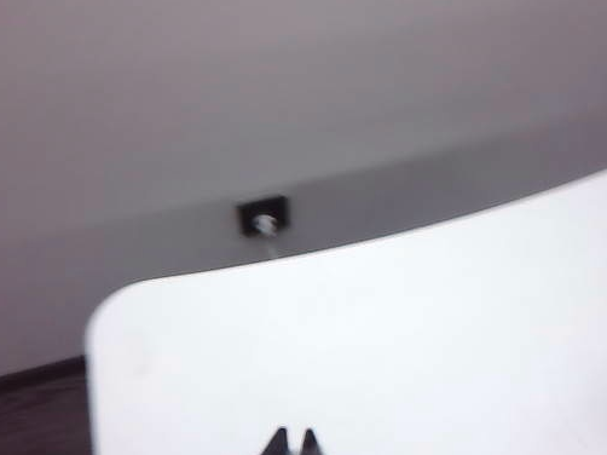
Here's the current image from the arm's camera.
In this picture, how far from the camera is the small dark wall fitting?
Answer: 970 millimetres
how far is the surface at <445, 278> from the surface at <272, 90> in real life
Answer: 410 millimetres
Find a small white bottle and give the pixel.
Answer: Not in view
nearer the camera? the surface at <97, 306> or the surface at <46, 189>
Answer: The surface at <46, 189>
